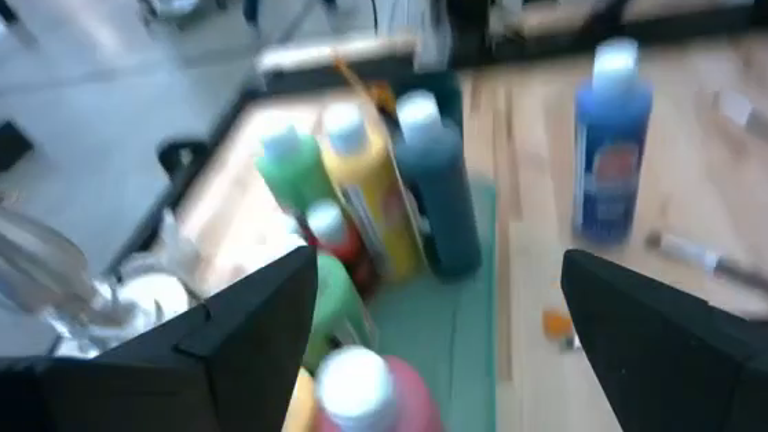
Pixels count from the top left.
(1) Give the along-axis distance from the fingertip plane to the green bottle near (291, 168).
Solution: 0.227 meters.
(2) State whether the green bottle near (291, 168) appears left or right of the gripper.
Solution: Left.
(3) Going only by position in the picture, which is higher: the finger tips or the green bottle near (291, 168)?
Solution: The green bottle near (291, 168).
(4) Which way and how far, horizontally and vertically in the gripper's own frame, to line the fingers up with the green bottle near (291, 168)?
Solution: 0.094 meters to the left, 0.046 meters down.
